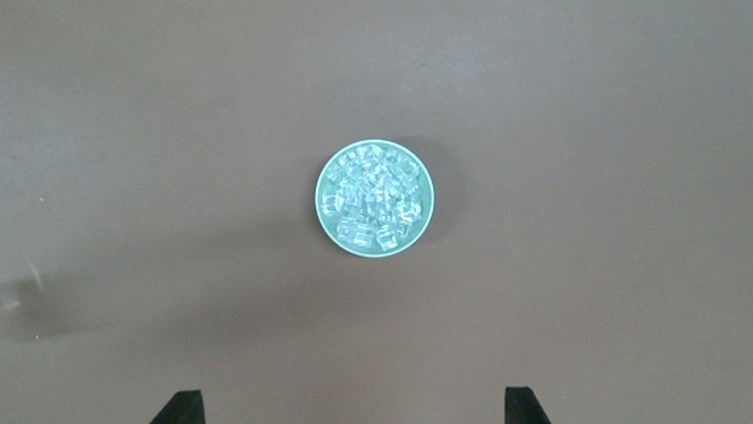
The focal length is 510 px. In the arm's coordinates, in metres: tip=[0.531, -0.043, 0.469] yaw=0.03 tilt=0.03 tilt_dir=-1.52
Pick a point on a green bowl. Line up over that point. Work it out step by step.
Green bowl: at (373, 250)
Where the gripper would land: (375, 208)
Offset right in the picture ~ -0.002 m
Offset up in the picture ~ -0.049 m
Picture right, in the arm's axes = (cos(yaw), sin(yaw)) = (cos(0.03), sin(0.03)) = (1.000, 0.030)
Picture up, in the arm's axes = (-sin(yaw), cos(yaw)) = (-0.030, 1.000)
Move = offset right * picture right + offset up * picture up = -0.002 * (1.000, 0.030) + (-0.049) * (-0.030, 1.000) = (-0.001, -0.049) m
Target = tip + move = (0.531, -0.043) + (-0.001, -0.049) = (0.530, -0.092) m
Length of the move = sqrt((-0.001)**2 + (-0.049)**2) = 0.049 m
Lined up to begin with (within 0.02 m)? 0.049 >= 0.02, so no
